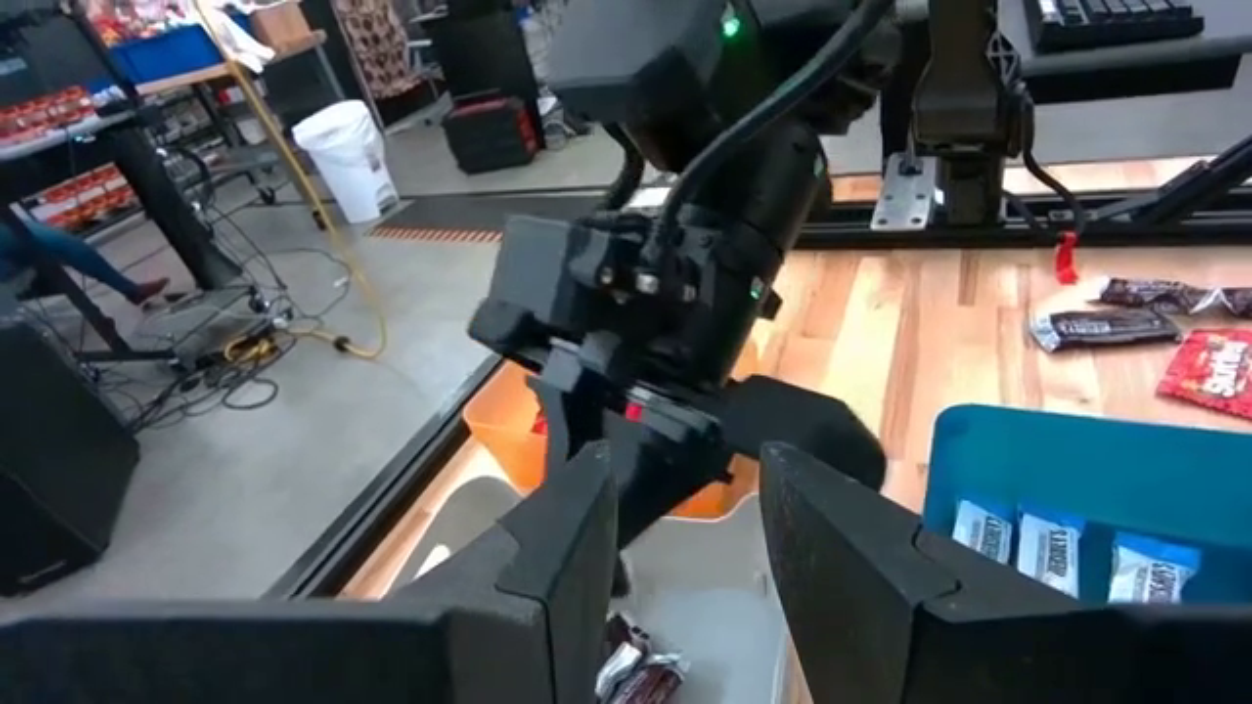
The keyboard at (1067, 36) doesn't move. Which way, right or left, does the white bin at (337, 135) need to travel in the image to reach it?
Right.
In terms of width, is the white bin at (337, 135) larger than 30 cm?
Yes.
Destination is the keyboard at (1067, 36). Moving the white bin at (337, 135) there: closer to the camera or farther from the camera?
Closer.
